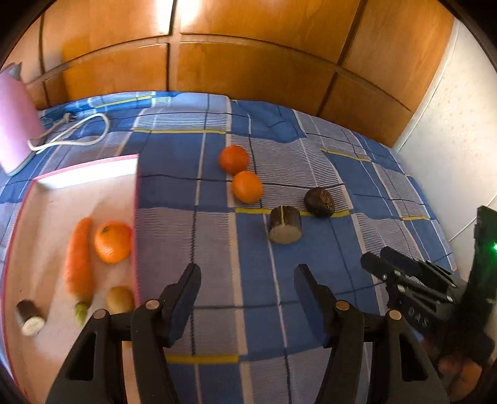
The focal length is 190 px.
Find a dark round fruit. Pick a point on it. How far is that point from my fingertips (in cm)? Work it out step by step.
Where the fingertips would meet: pixel (246, 266), depth ~ 13.1 cm
Dark round fruit: pixel (318, 201), depth ~ 23.0 cm
Ahead = object depth - fingertip depth = 23.0 - 13.1 = 9.9 cm
Right of the fingertips ~ 9.1 cm
Down from the fingertips ~ -5.4 cm
Straight-line distance = sqrt(ahead**2 + right**2 + down**2) = sqrt(9.9**2 + 9.1**2 + (-5.4)**2) = 14.5 cm
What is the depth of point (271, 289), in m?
0.17
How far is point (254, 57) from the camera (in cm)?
30.8
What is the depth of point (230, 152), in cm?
23.3
